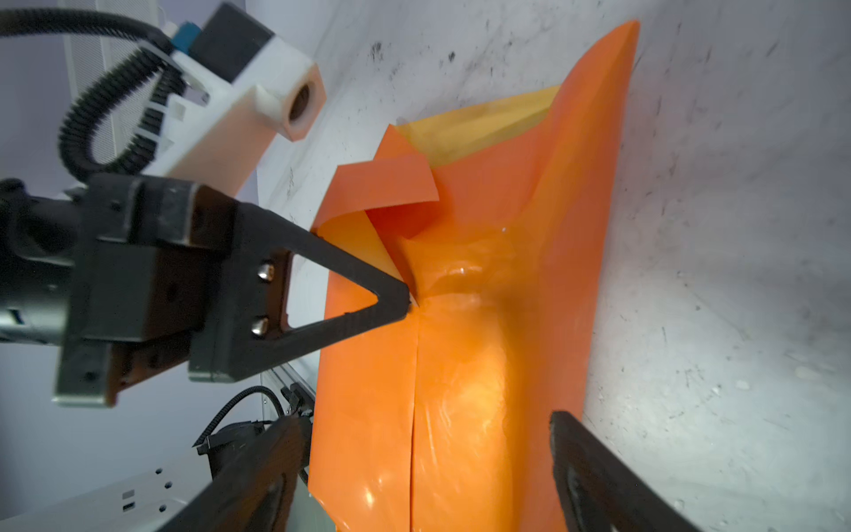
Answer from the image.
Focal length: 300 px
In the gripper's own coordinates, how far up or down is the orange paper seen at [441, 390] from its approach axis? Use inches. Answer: 1.0 down
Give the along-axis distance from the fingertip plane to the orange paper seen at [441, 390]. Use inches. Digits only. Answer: 1.4
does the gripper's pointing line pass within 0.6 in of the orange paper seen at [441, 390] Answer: No
